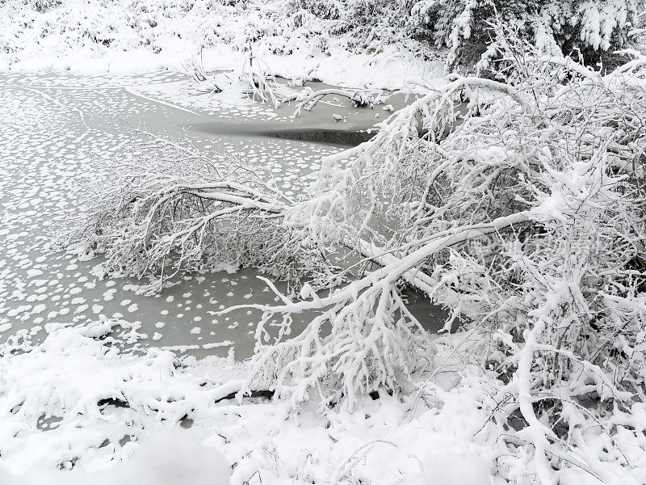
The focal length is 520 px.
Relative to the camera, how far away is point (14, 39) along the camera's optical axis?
19719 mm

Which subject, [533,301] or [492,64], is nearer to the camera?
[533,301]

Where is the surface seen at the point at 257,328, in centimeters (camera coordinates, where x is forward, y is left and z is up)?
(455, 56, -75)

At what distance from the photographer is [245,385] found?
4.35 meters

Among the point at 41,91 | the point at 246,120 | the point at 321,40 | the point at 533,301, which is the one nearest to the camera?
the point at 533,301

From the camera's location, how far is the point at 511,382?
304 centimetres

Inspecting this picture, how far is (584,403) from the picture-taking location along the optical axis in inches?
145

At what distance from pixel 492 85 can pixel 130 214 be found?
4485mm

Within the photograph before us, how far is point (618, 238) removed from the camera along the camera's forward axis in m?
3.64

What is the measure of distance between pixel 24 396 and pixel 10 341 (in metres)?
1.07

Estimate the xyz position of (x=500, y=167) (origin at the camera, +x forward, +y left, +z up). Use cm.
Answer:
(481, -163, 69)

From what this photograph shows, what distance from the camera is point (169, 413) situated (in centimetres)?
432

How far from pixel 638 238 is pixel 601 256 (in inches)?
8.8

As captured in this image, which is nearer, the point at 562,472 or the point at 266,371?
the point at 562,472

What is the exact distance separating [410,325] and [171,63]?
49.4 ft

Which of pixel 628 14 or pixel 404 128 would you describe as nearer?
pixel 404 128

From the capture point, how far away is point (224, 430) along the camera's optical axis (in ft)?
13.4

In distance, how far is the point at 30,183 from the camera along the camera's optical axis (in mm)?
8734

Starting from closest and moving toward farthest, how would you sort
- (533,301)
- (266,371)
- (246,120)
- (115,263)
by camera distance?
(533,301) → (266,371) → (115,263) → (246,120)

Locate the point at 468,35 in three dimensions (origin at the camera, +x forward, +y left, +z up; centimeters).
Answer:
(1268, -353, 499)

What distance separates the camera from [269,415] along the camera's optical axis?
4.30 m

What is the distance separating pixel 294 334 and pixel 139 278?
2.19 meters

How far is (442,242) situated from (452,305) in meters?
0.66
